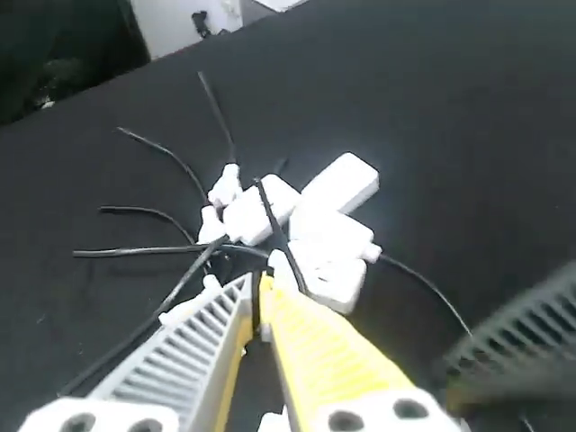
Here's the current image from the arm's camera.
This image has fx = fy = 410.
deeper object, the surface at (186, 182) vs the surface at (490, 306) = surface at (186, 182)
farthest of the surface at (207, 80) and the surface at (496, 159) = surface at (207, 80)
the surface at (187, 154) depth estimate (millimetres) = 348
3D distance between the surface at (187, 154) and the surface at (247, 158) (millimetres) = 54
